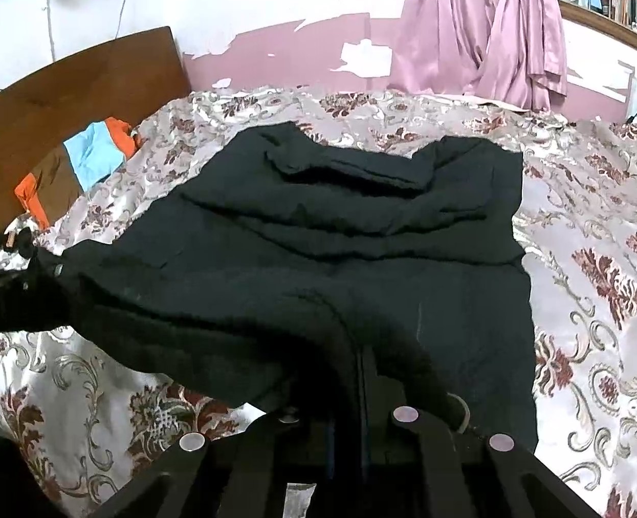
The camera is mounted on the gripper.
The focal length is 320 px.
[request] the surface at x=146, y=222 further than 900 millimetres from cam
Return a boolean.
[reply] false
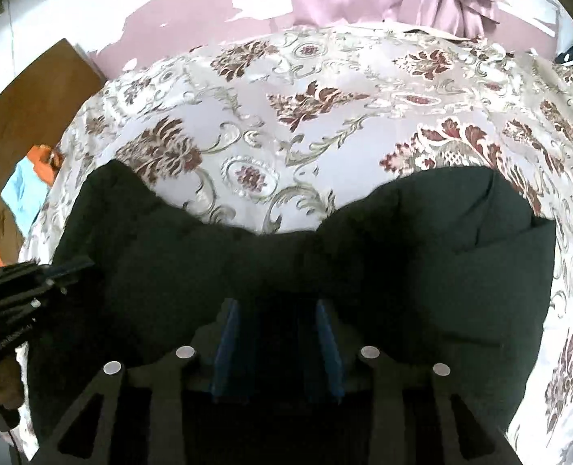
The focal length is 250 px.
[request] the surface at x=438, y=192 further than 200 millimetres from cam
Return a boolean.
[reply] false
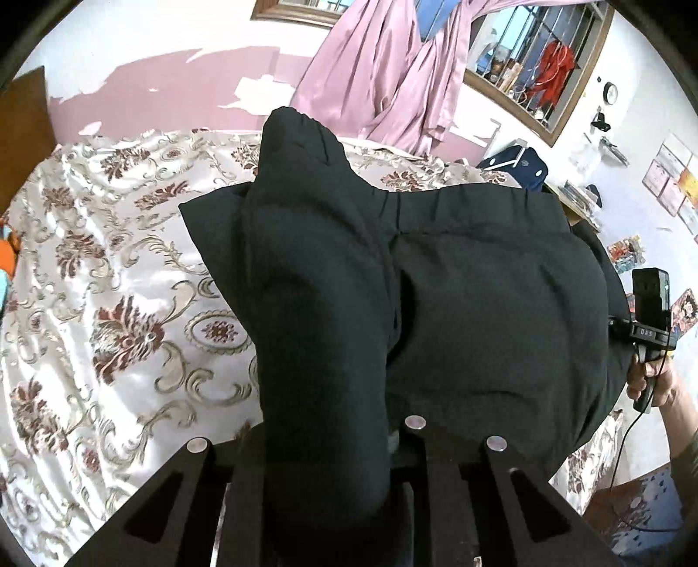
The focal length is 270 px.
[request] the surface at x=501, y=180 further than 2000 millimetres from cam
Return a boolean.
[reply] false
